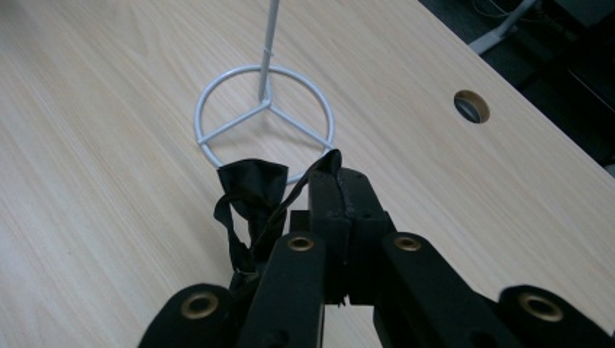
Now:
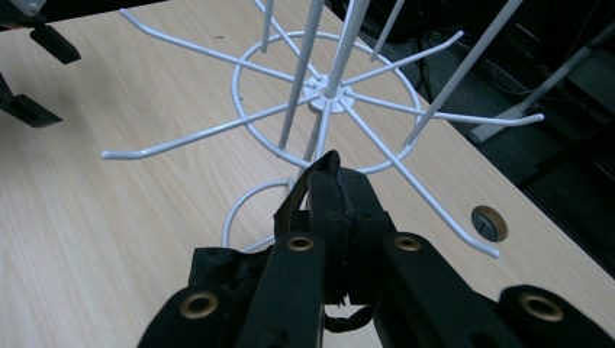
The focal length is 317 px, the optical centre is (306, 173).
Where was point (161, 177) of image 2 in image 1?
[118, 63]
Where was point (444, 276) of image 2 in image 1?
on the gripper
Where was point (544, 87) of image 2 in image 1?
[522, 8]
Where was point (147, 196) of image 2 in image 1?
[104, 82]
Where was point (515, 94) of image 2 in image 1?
[493, 18]
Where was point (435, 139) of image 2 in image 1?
[417, 28]
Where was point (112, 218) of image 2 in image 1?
[66, 105]
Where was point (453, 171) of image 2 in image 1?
[435, 57]
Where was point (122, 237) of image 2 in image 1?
[81, 123]
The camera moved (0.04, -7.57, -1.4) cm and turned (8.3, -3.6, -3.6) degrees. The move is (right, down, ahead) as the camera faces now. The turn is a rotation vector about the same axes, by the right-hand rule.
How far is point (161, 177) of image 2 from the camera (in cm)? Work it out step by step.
Match in image 1: (118, 63)
Lens distortion: small
Without the rotation = (118, 63) rotated by (-8.3, 3.6, 3.6) degrees = (156, 105)
Shift in y = 105 - 177 = -72 px
Pixels from centre = 105 - 173 = -68 px
Depth = (focal length * move down - pixels from centre * move ahead) / shift = (317 * (-7.57) - (-68) * (-1.4)) / (-72) = (-2399.69 - 95.2) / (-72) = -2494.89 / (-72) = 34.7 cm
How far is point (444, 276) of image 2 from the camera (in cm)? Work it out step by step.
Match in image 1: it moves with the camera, so can't triangulate
Depth by eye ~ 6.1 cm
